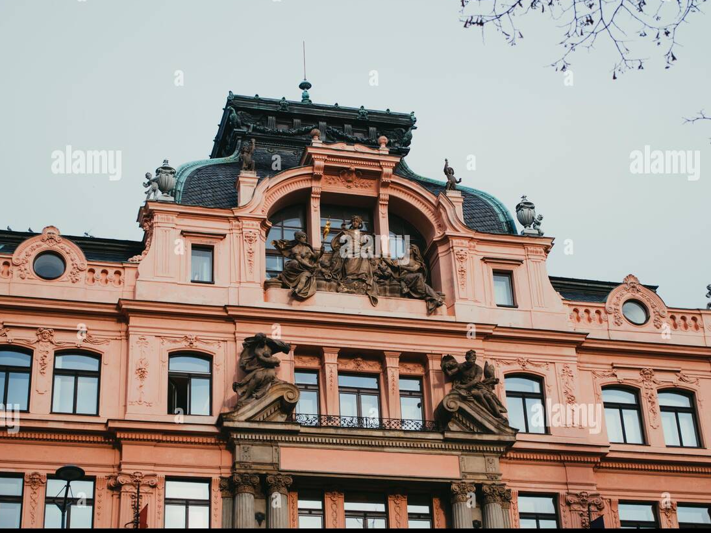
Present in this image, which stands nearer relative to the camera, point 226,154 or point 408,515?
point 408,515

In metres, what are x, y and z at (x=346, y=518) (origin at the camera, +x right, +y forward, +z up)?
(-0.24, 36.08, -6.71)

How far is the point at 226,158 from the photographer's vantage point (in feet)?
140

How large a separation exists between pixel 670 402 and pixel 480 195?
887 centimetres

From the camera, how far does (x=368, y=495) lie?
3657 centimetres

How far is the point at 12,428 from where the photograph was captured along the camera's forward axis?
34.9 m

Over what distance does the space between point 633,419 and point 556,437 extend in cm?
313

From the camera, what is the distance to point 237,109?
44.9 metres

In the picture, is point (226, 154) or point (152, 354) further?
point (226, 154)

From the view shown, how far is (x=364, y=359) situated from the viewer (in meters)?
38.7

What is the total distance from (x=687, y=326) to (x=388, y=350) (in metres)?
10.0

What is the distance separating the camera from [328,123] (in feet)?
152

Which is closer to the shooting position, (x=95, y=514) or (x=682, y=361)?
(x=95, y=514)

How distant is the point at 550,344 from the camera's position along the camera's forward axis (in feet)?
131

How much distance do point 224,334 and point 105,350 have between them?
10.8 ft

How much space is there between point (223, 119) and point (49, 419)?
14.8 m

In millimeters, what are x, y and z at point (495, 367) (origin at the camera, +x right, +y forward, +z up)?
(4073, 39297, -2942)

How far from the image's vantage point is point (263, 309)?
3781cm

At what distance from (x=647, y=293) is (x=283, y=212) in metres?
11.6

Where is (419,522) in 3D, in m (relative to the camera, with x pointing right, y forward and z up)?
(1.72, 36.64, -6.93)

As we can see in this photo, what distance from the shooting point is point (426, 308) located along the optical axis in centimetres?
3956
